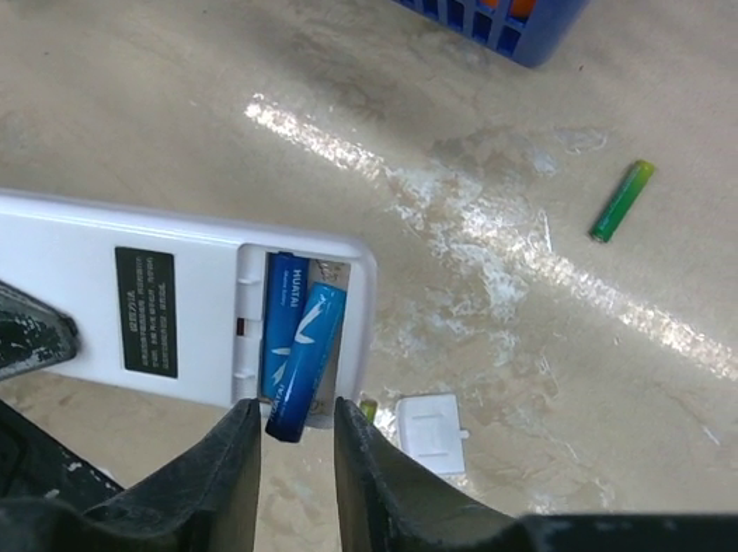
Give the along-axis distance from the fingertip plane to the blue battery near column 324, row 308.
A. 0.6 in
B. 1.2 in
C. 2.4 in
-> A.
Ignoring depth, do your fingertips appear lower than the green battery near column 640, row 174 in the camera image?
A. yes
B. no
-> A.
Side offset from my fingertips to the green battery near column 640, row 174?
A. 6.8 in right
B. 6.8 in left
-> A.
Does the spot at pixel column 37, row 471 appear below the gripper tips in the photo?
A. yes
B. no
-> A.
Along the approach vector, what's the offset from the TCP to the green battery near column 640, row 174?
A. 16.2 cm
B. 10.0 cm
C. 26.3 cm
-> A.
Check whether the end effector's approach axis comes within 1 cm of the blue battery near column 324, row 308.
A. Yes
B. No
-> B.
